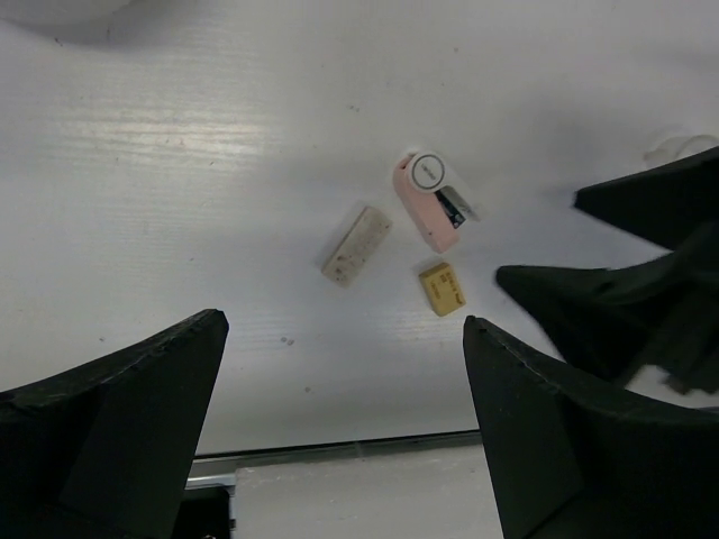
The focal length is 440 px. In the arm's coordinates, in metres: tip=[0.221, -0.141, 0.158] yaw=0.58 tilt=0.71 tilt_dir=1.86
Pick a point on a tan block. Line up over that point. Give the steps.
Tan block: pixel (443, 288)
Spot straight below the gripper: (297, 253)
Offset right in the picture ~ 0.100 m
Offset up in the picture ~ -0.026 m
Picture right, in the arm's axes = (cos(yaw), sin(yaw)) = (cos(0.58), sin(0.58)) = (0.836, 0.548)
Picture up, in the arm's axes = (-sin(yaw), cos(yaw)) = (-0.548, 0.836)
Move = offset right * picture right + offset up * picture up = 0.100 * (0.836, 0.548) + (-0.026) * (-0.548, 0.836) = (0.098, 0.033) m
Target = tip + move = (0.221, -0.141) + (0.098, 0.033) = (0.319, -0.108) m
Length of the move = sqrt(0.098**2 + 0.033**2) = 0.103 m
Already lined up (within 0.02 m)? 0.103 >= 0.02, so no
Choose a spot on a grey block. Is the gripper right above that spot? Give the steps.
Grey block: pixel (356, 244)
Spot straight below the gripper: (297, 253)
Offset right in the picture ~ 0.038 m
Offset up in the picture ~ 0.006 m
Picture right, in the arm's axes = (cos(yaw), sin(yaw)) = (cos(0.58), sin(0.58)) = (0.836, 0.548)
Picture up, in the arm's axes = (-sin(yaw), cos(yaw)) = (-0.548, 0.836)
Move = offset right * picture right + offset up * picture up = 0.038 * (0.836, 0.548) + 0.006 * (-0.548, 0.836) = (0.028, 0.026) m
Target = tip + move = (0.221, -0.141) + (0.028, 0.026) = (0.249, -0.115) m
Length of the move = sqrt(0.028**2 + 0.026**2) = 0.038 m
Lined up (within 0.02 m)? 0.038 >= 0.02, so no
